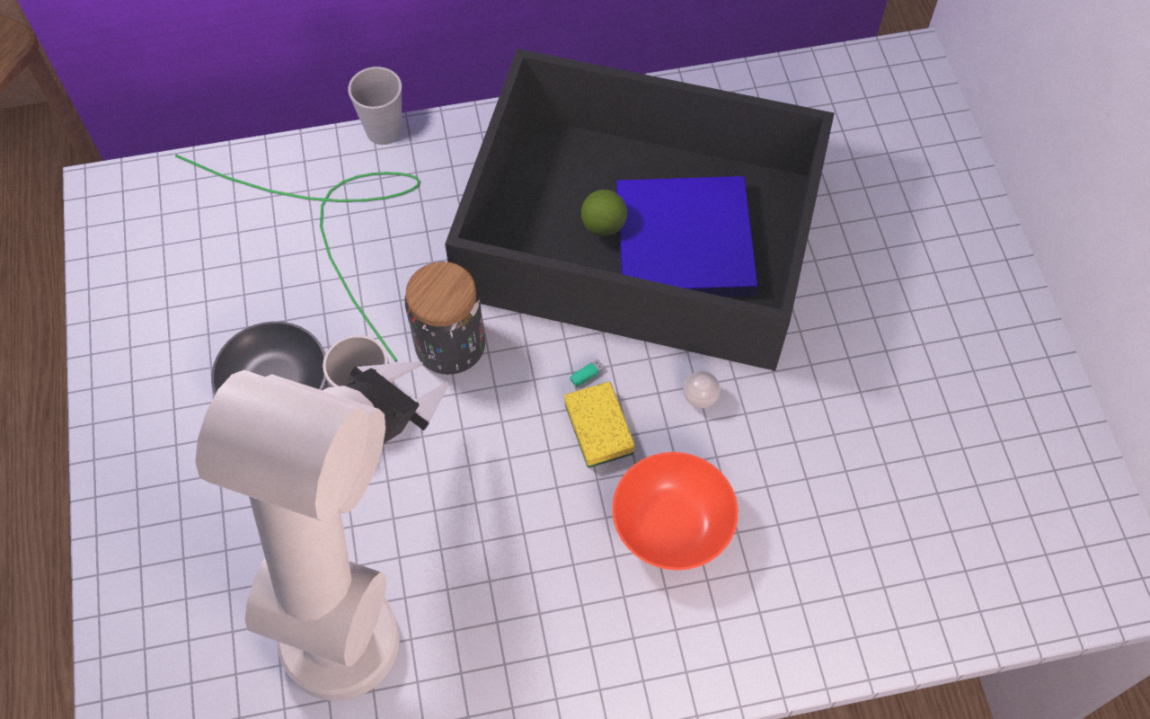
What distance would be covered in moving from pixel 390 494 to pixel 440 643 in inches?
7.17

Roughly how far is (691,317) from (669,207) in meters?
0.196

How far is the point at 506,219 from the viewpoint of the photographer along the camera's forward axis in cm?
162.8

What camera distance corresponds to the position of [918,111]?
1711mm

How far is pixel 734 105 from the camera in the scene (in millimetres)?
1577

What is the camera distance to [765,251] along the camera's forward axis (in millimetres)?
1605

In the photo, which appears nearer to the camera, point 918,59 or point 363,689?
point 363,689

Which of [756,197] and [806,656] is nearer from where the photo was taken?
[806,656]

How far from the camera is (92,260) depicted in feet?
5.263

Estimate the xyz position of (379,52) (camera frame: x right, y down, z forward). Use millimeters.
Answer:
(-281, -442, 1856)

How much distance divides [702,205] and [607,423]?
0.322 meters

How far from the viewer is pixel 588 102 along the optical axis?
164.5 cm

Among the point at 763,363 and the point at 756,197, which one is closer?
the point at 763,363

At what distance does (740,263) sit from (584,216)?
0.652 ft

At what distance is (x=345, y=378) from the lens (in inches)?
59.69

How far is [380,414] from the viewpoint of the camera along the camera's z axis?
1.131 meters

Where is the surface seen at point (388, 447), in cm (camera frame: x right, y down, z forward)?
(-21.5, 10.1, 148.4)
